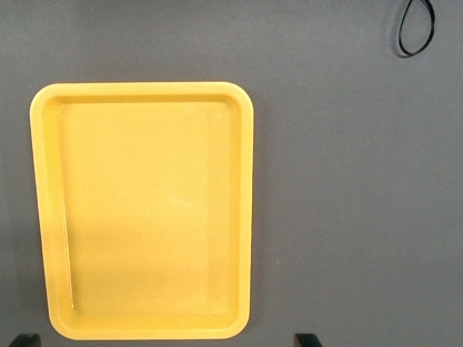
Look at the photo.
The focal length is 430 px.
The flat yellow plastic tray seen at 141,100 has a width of 265 millimetres.
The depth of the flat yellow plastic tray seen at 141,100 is 525 millimetres.
